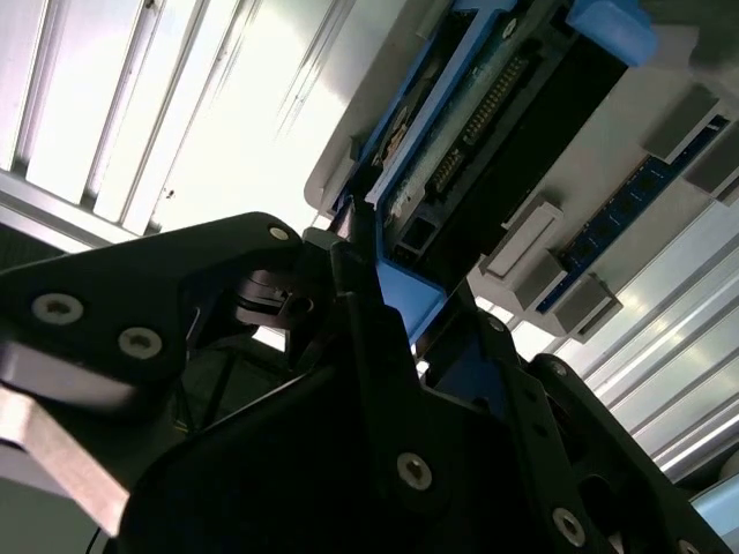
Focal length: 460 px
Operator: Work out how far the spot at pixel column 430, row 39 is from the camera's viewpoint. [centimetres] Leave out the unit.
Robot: 20.6
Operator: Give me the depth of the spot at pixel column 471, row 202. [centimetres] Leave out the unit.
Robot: 11.2
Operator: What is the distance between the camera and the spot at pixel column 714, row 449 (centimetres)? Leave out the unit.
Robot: 38.9
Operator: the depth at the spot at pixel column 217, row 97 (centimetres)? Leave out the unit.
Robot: 24.7
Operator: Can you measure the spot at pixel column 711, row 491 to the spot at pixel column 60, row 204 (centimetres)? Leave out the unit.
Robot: 52.0
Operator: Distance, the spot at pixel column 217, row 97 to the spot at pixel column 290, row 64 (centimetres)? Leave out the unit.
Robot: 4.4
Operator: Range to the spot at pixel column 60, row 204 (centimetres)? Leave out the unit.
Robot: 27.5
